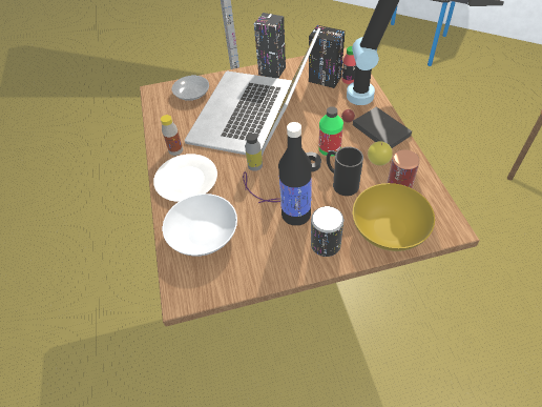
For pixel (328, 84) versus the bottle near (253, 153), closer to the camera is the bottle near (253, 153).
When the box near (326, 57) and pixel (193, 293) are compared by distance to the camera, the closer is pixel (193, 293).
The camera is separated from pixel (322, 299) by 1.95 meters.
Relative to the camera, pixel (482, 386) sits at a depth of 1.69 meters.
The depth of pixel (342, 33) is 1.37 meters.
Seen from the camera, pixel (424, 137) lies further off than pixel (279, 303) by about 0.57 meters.
